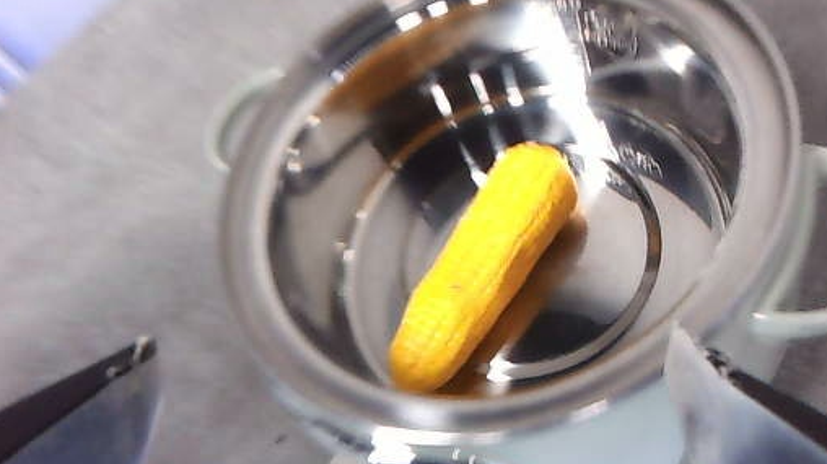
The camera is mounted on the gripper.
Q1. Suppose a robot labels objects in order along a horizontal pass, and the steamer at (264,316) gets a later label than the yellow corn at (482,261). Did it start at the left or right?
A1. right

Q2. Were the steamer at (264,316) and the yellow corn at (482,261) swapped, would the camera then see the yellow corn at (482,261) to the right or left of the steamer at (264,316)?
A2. left

